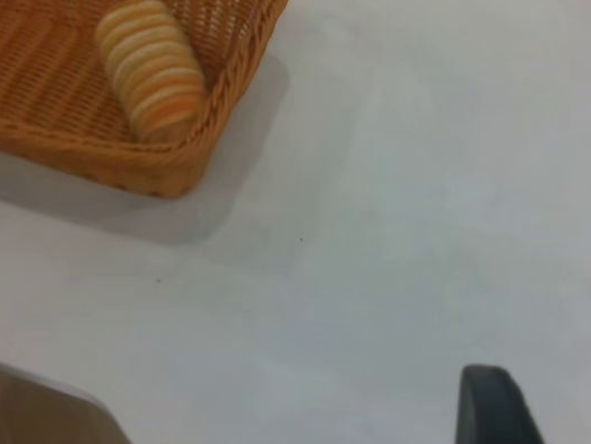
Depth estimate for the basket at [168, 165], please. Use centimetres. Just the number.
40.7

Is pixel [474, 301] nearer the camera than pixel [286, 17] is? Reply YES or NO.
YES

